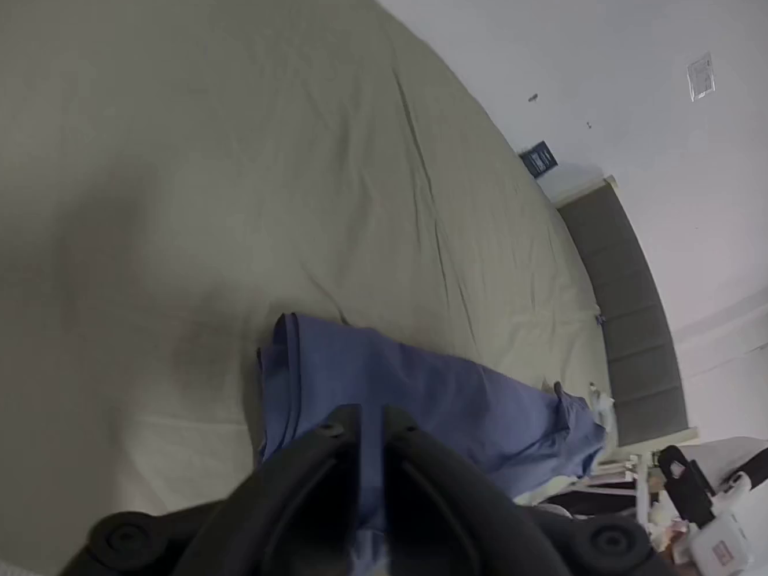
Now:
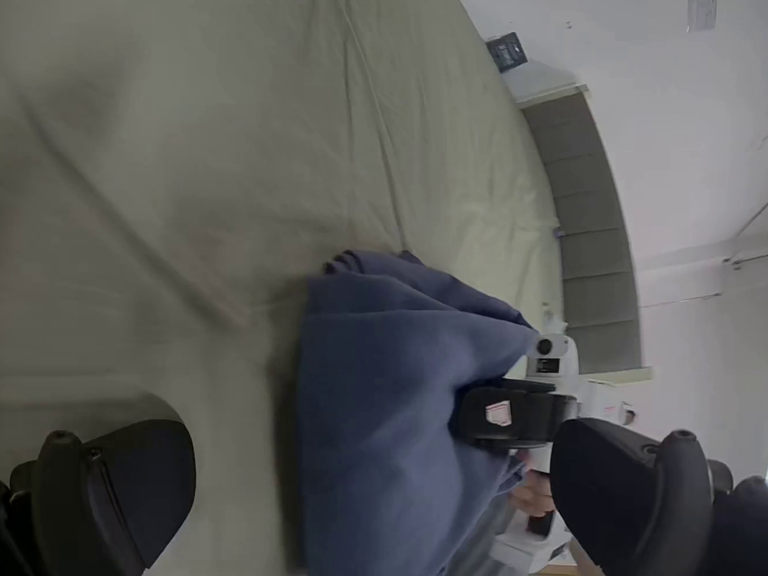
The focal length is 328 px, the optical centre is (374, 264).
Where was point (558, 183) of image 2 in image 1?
[597, 272]
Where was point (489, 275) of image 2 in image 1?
[533, 367]
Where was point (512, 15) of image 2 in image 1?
[540, 126]
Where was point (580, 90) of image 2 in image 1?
[607, 181]
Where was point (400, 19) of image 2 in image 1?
[459, 198]
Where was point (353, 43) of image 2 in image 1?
[439, 239]
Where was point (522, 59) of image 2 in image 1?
[553, 163]
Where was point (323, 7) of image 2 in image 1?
[422, 222]
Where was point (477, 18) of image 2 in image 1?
[509, 134]
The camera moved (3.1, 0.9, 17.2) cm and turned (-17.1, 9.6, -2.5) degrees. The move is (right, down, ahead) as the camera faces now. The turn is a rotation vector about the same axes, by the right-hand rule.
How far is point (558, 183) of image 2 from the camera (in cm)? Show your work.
In image 1: (597, 272)
Lens distortion: too large to triangulate
Estimated depth ≈ 108.4 cm
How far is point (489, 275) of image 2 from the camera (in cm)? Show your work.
In image 1: (533, 367)
Lens distortion: too large to triangulate
Estimated depth ≈ 40.2 cm
